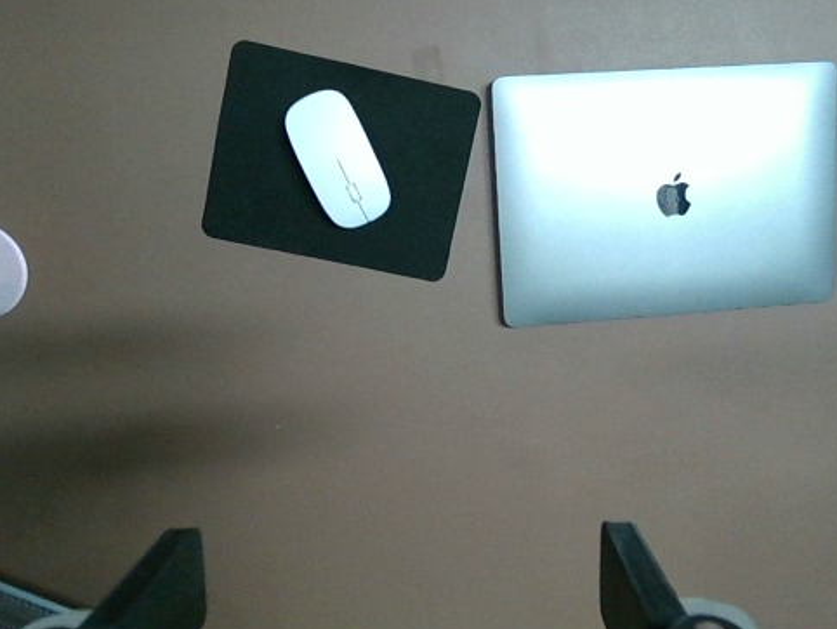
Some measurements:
[request] In terms of actual size, which is smaller: the silver laptop at <660, 192> or the white mouse at <332, 148>?
[reply] the white mouse
[request] Along the horizontal axis of the image, is the white mouse at <332, 148> left or right of the silver laptop at <660, 192>?
[reply] left
